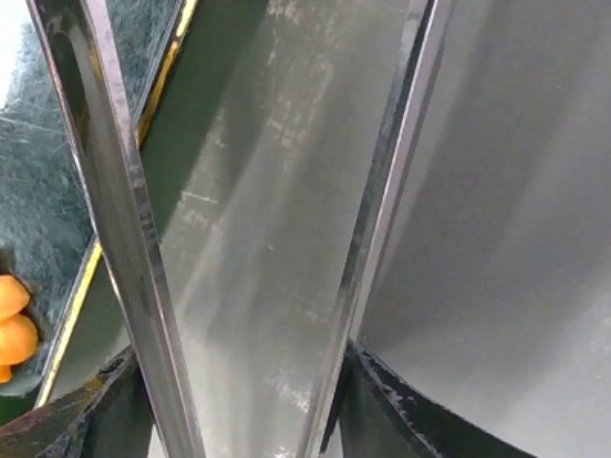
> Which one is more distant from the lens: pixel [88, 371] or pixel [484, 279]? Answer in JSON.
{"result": "pixel [88, 371]"}
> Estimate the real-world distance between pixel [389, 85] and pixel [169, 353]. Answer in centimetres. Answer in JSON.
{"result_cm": 7.1}
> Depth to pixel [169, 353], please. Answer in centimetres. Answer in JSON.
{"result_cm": 12.2}
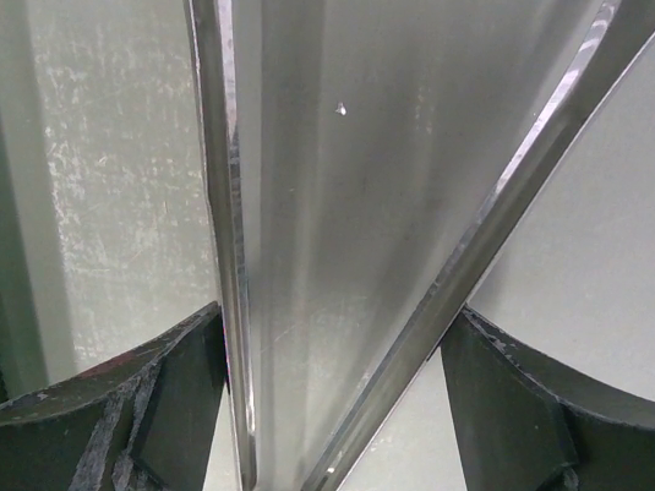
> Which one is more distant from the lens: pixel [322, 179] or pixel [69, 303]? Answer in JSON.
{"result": "pixel [69, 303]"}
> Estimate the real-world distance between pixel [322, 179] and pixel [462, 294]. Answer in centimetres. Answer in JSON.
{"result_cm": 5.7}
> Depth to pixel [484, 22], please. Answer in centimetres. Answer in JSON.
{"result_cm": 11.2}
